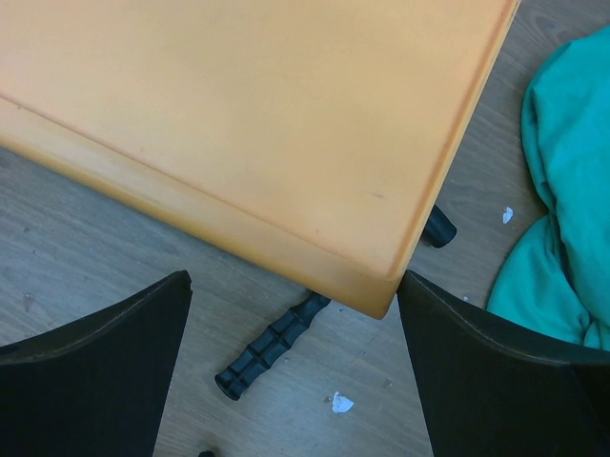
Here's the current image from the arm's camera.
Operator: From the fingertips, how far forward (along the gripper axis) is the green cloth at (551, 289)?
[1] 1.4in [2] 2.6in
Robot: [2]
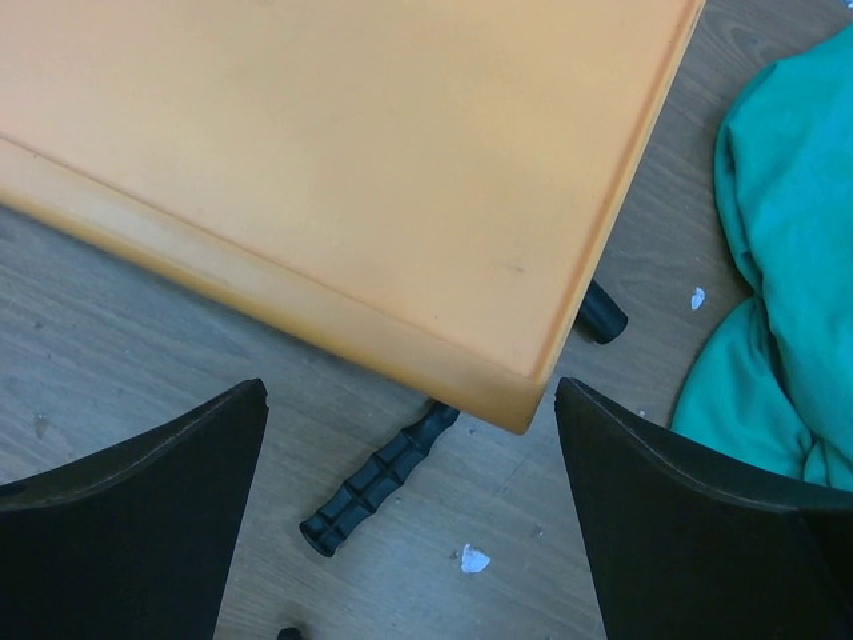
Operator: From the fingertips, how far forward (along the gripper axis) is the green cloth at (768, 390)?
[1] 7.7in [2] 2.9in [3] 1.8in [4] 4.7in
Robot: [2]
